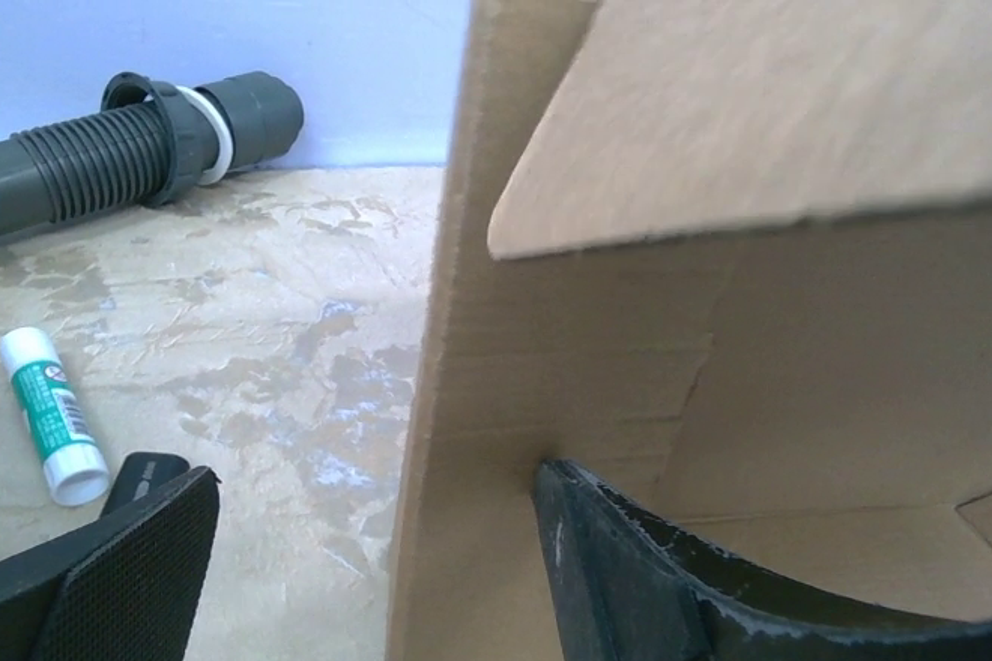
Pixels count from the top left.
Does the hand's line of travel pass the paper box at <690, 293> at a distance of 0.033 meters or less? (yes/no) No
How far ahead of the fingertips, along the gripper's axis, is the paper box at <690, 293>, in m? About 0.016 meters along the axis.
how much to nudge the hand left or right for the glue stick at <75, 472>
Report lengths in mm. Roughly 111 millimeters left.
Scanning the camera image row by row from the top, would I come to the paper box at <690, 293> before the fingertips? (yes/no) Yes.
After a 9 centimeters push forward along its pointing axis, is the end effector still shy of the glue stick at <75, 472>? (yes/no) No
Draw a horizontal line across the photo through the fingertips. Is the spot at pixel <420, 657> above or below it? In the photo, the spot at pixel <420, 657> is below the fingertips.
